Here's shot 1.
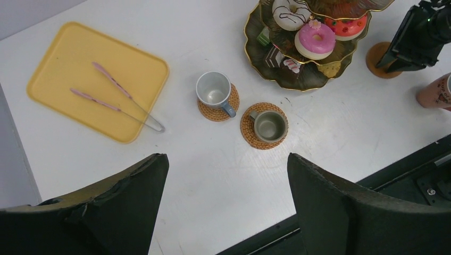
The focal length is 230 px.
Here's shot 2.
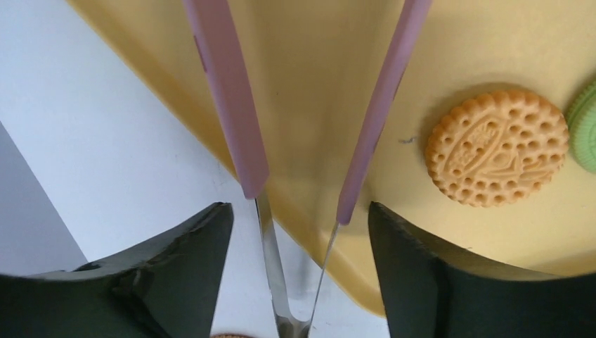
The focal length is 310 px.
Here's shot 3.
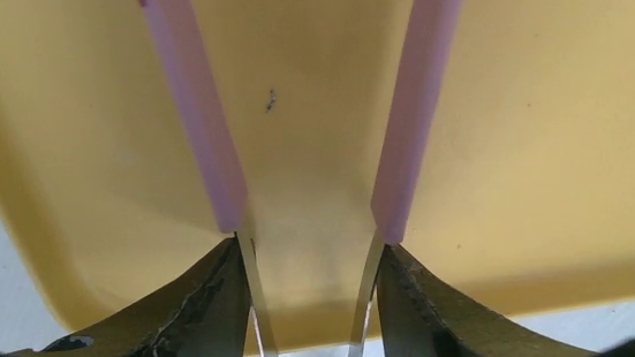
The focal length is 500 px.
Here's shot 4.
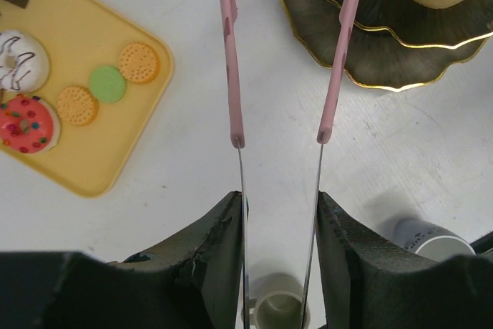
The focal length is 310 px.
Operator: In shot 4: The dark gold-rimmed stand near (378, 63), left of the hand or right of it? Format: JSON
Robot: {"value": "right"}
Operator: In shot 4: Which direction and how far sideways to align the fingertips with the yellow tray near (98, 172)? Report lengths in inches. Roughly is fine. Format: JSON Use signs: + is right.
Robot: {"right_in": -9}
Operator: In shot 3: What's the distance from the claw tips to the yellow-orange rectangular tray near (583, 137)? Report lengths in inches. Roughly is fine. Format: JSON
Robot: {"value_in": 3}
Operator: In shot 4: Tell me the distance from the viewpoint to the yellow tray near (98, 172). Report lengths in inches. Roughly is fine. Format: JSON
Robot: {"value_in": 15}
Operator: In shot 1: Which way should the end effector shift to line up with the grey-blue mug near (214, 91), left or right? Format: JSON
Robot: {"value": "left"}
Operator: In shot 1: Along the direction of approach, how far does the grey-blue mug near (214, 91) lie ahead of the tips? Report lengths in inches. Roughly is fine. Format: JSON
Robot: {"value_in": 12}
